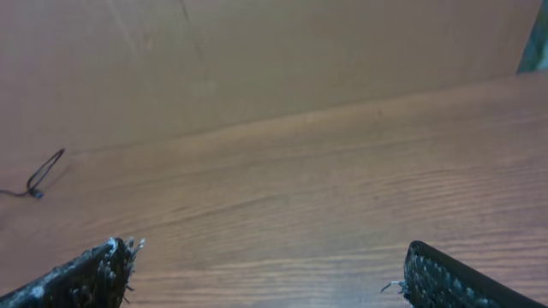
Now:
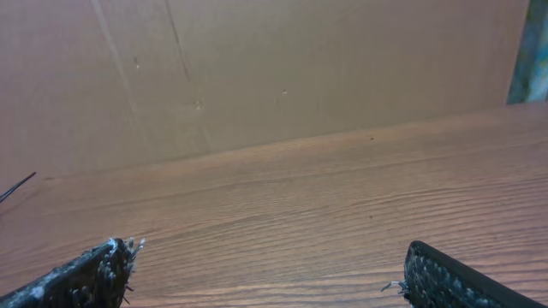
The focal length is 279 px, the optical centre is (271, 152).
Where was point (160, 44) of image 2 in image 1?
[169, 22]
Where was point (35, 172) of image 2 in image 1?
[63, 148]
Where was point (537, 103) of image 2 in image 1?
[545, 72]
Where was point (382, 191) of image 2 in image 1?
[387, 171]
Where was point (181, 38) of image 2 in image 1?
[190, 16]
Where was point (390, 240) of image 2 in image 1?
[392, 221]
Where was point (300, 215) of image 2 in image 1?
[313, 194]
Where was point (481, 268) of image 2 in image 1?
[467, 247]
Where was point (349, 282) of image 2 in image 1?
[357, 258]
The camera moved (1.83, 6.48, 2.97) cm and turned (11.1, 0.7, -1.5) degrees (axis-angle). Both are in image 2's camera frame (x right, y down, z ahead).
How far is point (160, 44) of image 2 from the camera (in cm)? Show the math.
In image 1: (169, 22)
Lens distortion: small
With the camera's turn undone = (169, 22) rotated by (-11.1, -0.7, 1.5) degrees = (175, 80)
Shift in y = 80 - 44 = 36 px
Pixels from centre = 80 - 152 = -72 px
Depth = (focal length · move down - pixels from centre · move ahead) / shift = (279 · 6.48 - (-72) · 2.97) / 36 = (1807.92 - (-213.84)) / 36 = 2021.76 / 36 = 56.2 cm
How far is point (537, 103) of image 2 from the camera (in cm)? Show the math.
In image 1: (545, 72)
Lens distortion: small
With the camera's turn undone = (545, 72) rotated by (-11.1, -0.7, 1.5) degrees = (531, 135)
Shift in y = 135 - 103 = 32 px
Pixels from centre = 135 - 152 = -17 px
Depth = (focal length · move down - pixels from centre · move ahead) / shift = (279 · 6.48 - (-17) · 2.97) / 32 = (1807.92 - (-50.49)) / 32 = 1858.41 / 32 = 58.1 cm
